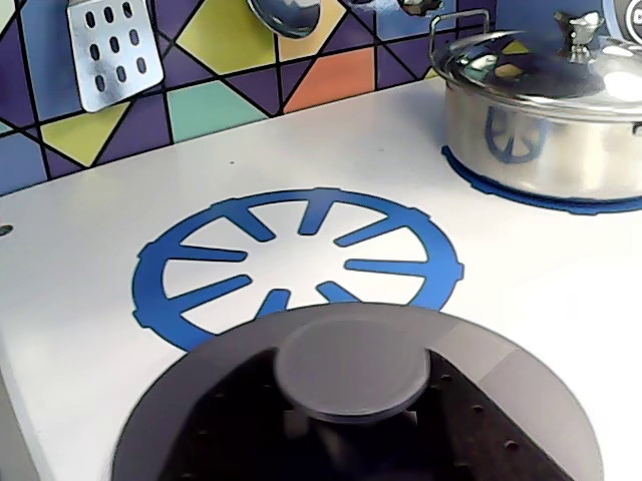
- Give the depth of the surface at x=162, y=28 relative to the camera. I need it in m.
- 0.283 m, roughly.
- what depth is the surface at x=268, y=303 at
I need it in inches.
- Depth: 7.3 in.
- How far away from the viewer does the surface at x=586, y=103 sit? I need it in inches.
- Looks like 8.4 in.
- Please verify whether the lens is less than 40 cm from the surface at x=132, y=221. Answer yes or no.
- yes
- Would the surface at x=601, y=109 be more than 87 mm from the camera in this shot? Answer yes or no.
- yes
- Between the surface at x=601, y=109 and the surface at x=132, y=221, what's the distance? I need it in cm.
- Just about 16.8 cm.
